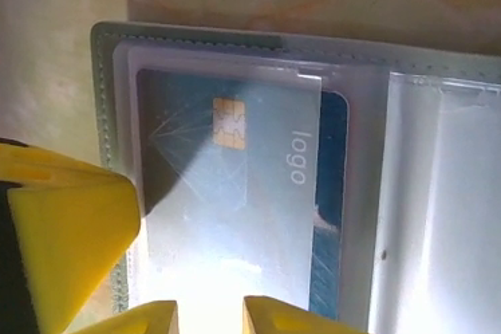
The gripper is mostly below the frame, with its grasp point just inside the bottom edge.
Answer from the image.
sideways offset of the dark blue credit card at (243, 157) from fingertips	0.3 inches right
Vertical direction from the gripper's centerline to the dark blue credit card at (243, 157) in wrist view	up
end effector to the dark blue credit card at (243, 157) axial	1.2 inches
